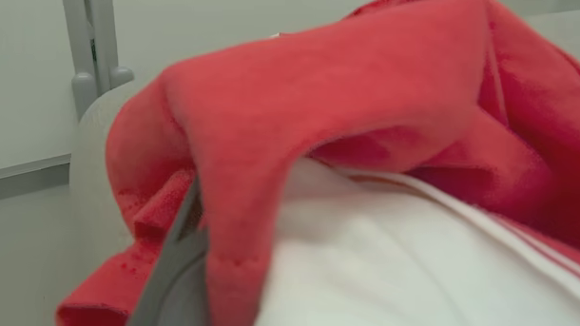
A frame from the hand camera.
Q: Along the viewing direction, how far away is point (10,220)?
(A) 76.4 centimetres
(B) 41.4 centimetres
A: A
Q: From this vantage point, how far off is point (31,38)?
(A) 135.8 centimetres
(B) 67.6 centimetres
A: B
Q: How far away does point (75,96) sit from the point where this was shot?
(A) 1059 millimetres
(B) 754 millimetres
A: B
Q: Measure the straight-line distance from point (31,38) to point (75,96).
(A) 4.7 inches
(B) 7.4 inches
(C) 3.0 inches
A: A
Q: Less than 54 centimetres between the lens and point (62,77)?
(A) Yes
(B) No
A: B
